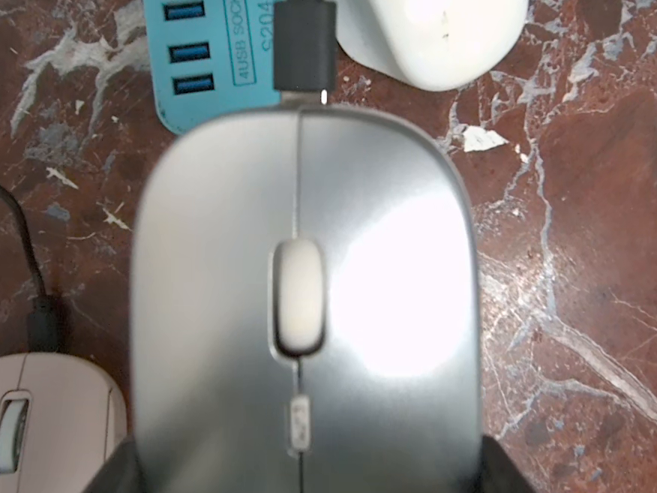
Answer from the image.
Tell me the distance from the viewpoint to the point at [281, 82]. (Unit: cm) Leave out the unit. 8.7
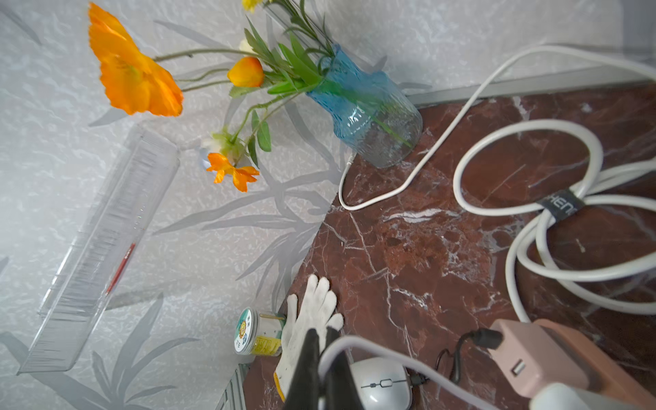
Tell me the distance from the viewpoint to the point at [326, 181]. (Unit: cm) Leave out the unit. 58.4
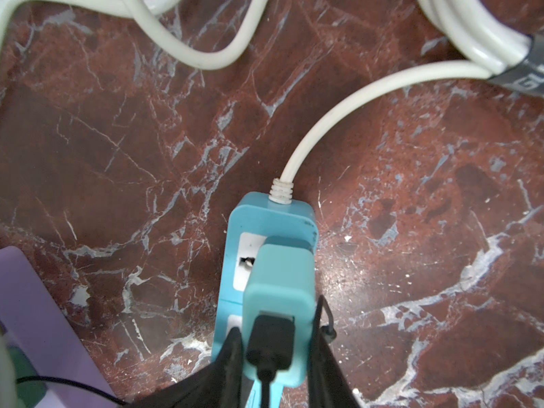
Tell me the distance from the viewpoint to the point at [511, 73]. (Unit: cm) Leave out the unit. 10.8
